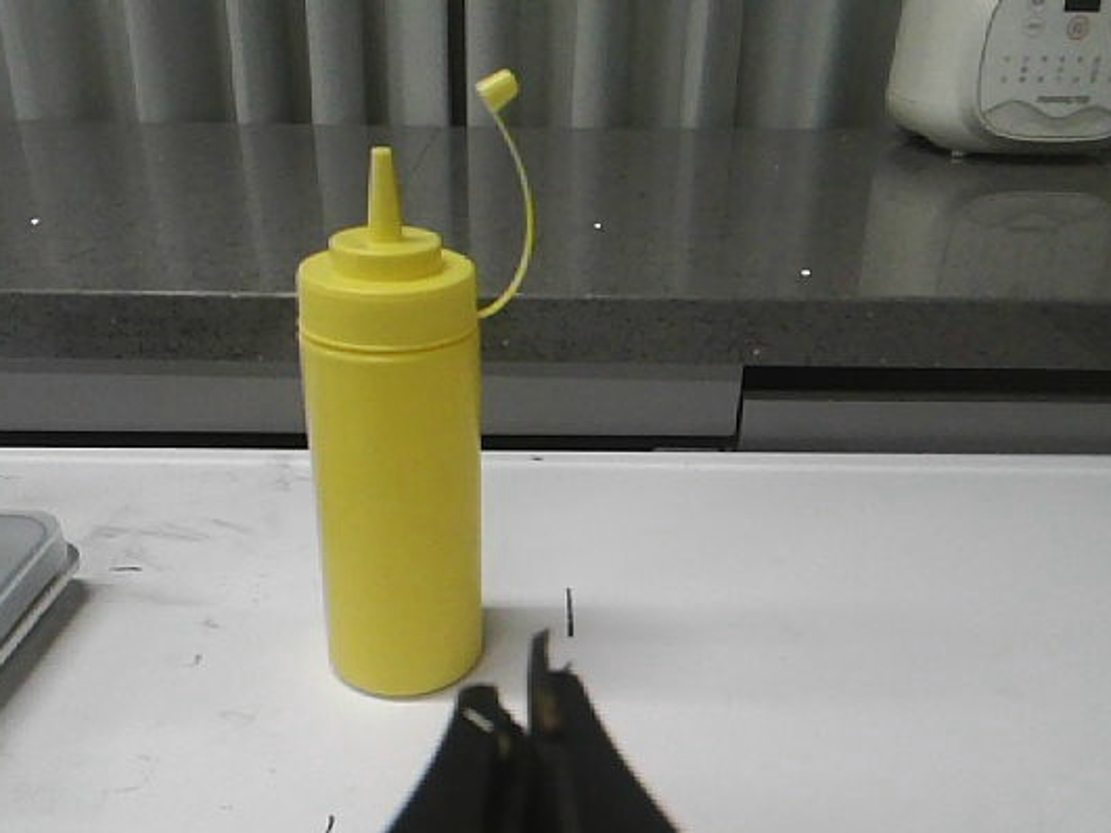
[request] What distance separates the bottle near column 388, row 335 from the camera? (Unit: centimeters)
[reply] 32.8 cm
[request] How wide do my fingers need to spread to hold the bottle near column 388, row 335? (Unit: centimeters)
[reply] 6.0 cm
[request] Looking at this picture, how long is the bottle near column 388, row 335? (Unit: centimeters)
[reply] 19.8 cm
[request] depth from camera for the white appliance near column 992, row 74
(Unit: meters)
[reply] 0.862 m
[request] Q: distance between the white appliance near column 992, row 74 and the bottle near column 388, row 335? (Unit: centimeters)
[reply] 75.1 cm
